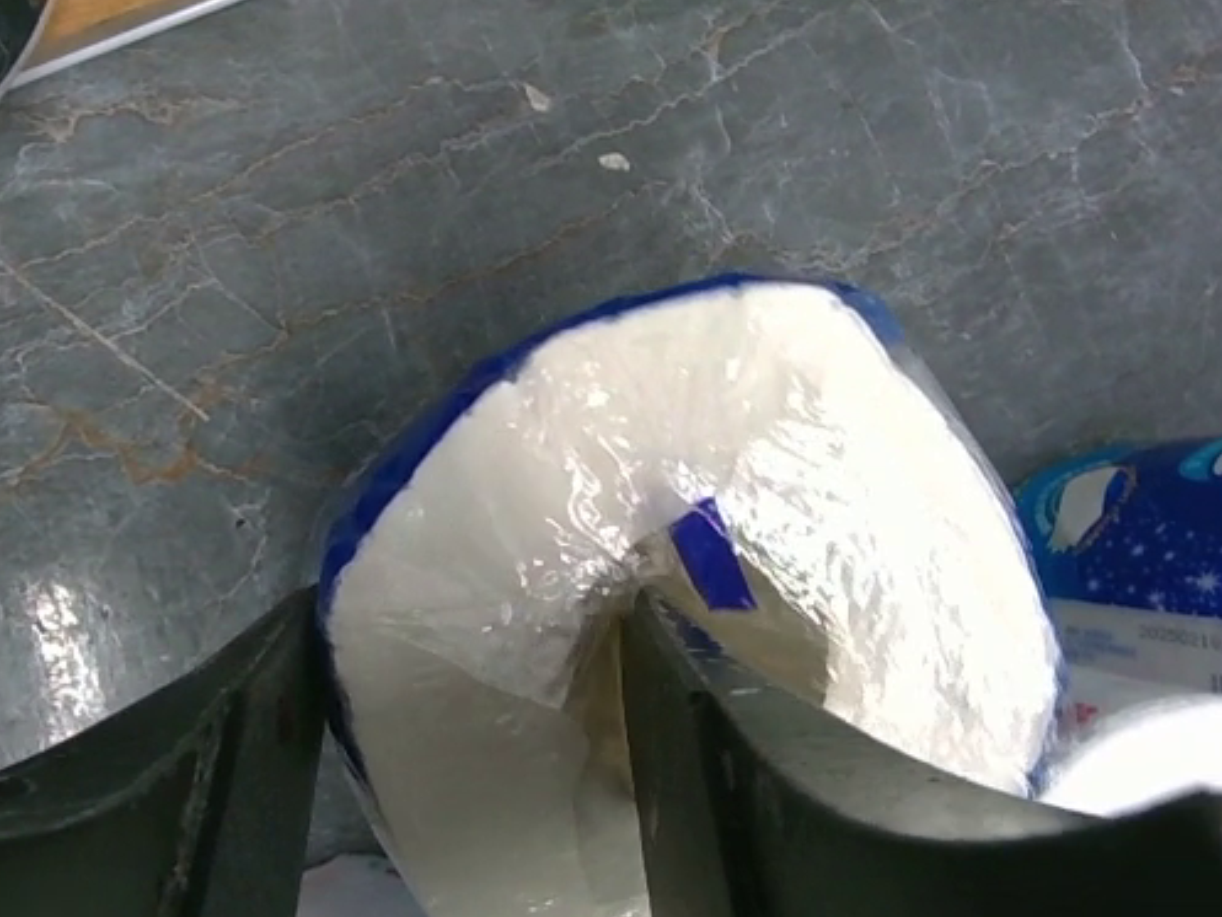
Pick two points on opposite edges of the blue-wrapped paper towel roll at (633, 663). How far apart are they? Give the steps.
Actual size ≈ 10.1 cm
Endpoints: (379, 832), (967, 443)
Size in pixels = √((967 − 379)² + (832 − 443)²) = 705 px
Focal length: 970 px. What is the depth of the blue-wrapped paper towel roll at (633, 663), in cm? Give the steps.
Distance from the camera = focal length × actual size / size in pixels = 970 × 10.1 / 705 = 13.9 cm
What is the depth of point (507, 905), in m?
0.13
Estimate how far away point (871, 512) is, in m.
0.14
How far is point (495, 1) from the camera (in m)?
0.24
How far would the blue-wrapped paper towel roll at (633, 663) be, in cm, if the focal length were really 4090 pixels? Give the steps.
Distance from the camera = focal length × actual size / size in pixels = 4090 × 10.1 / 705 = 58.6 cm
